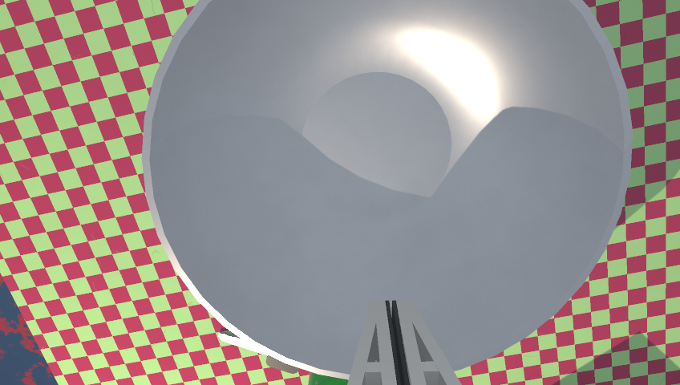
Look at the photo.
The distance from the camera to the bowl located at (386, 167) is 24.1 centimeters.
Seen from the camera, the spot at (572, 99) lies at a depth of 19.2 centimeters.
From the camera's viewpoint, the farther of the spot at (175, 18) and the spot at (174, 377) is the spot at (174, 377).
Relative to the camera, the spot at (208, 240) sits at a depth of 21.4 centimeters.
The bowl located at (386, 167) and the spot at (175, 18) sit about 12.4 centimeters from each other.
The actual distance between the spot at (572, 99) and the spot at (174, 377) is close to 26.9 centimeters.
Measured from the camera, the spot at (68, 190) is 25.3 centimeters away.
